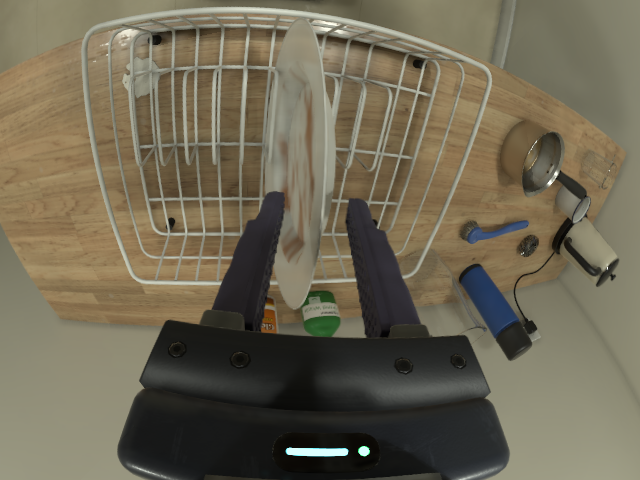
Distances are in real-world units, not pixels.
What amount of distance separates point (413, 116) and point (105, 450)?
0.836m

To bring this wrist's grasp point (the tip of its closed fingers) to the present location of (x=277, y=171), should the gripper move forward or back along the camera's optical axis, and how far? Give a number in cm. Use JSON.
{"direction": "forward", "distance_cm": 14.8}

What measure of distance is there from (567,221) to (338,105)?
818 millimetres

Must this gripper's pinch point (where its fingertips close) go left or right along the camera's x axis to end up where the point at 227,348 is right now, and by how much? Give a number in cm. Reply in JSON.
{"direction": "left", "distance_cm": 1.8}

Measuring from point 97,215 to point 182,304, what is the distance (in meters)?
0.266

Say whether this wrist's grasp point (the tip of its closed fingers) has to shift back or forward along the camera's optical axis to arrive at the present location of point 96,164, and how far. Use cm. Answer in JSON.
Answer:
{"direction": "forward", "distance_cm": 4.3}

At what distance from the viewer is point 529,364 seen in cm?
57.4

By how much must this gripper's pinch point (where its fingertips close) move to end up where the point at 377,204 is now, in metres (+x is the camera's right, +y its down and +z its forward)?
(0.102, -0.042, 0.301)

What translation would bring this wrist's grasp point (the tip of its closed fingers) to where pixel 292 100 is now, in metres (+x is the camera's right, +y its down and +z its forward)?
(-0.025, -0.122, 0.087)

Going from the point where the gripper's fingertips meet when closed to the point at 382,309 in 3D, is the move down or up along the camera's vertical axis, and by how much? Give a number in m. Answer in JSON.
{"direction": "down", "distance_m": 0.043}

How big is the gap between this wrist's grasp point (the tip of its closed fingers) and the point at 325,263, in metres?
0.375

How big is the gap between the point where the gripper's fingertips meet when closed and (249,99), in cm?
24.1

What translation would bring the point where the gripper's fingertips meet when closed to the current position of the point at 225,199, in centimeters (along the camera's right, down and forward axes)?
(-13.6, -3.9, 21.8)

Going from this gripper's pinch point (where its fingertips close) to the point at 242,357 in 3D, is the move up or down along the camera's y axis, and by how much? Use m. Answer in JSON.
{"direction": "down", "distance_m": 0.046}

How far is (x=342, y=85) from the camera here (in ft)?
1.082

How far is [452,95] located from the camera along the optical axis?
1.170ft

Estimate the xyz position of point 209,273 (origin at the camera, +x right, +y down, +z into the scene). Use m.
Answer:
(-0.212, 0.064, 0.497)

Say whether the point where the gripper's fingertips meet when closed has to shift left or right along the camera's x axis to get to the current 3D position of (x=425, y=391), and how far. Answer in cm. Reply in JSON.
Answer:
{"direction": "right", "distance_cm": 2.6}

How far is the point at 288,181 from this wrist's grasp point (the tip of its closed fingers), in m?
0.145

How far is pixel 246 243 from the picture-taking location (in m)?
0.110
